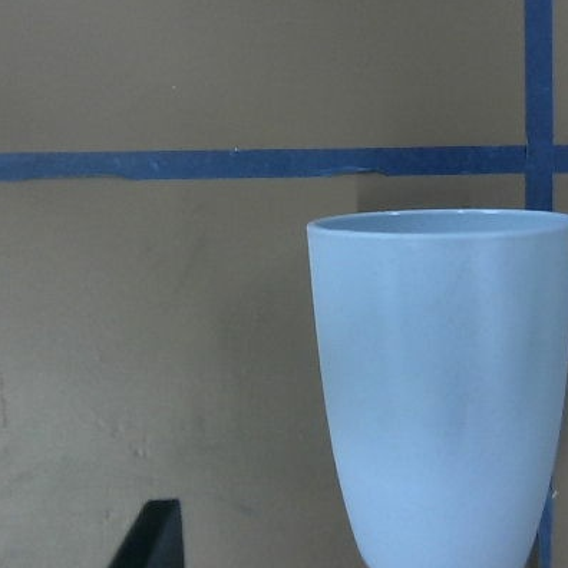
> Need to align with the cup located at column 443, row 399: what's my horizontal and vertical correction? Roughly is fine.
right: 1 inch / up: 1 inch
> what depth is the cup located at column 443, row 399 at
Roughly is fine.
roughly 7 inches
